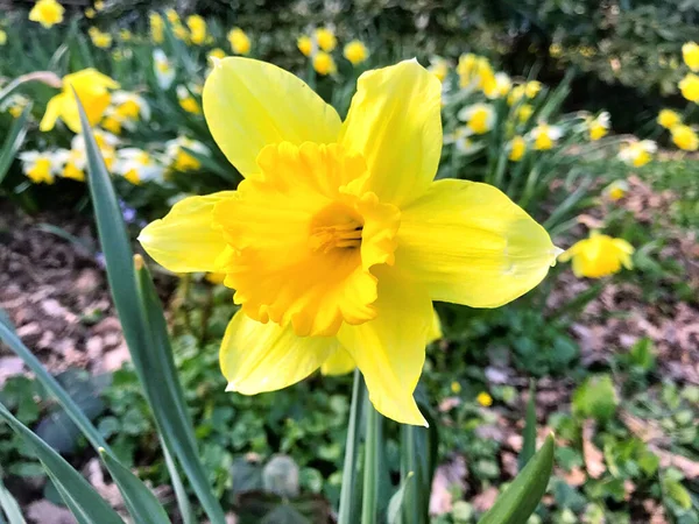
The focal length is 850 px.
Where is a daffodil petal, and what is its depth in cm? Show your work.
Position in the image: (393, 346)
Opposite edges: (390, 417), (394, 269)
Span in pixels = sqrt((394 - 390)**2 + (417 - 269)**2) = 148 px
True span ~ 3.4 cm
Distance from the camera = focal length * true span / span in pixels = 850 * 3.4 / 148 = 19.5 cm
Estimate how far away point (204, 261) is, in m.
0.203
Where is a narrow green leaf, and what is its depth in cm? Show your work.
Position in the image: (529, 429)
Opposite edges: (523, 468), (532, 380)
Span in pixels = sqrt((532 - 523)**2 + (468 - 380)**2) = 88 px
True span ~ 2.6 cm
Distance from the camera = focal length * true span / span in pixels = 850 * 2.6 / 88 = 25.1 cm
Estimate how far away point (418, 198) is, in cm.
19.6
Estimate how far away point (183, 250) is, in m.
0.202
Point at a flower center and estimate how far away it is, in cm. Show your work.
Position in the image: (336, 228)
Opposite edges: (309, 240), (362, 218)
Span in pixels = sqrt((362 - 309)**2 + (240 - 218)**2) = 57 px
True span ~ 1.4 cm
Distance from the camera = focal length * true span / span in pixels = 850 * 1.4 / 57 = 20.9 cm
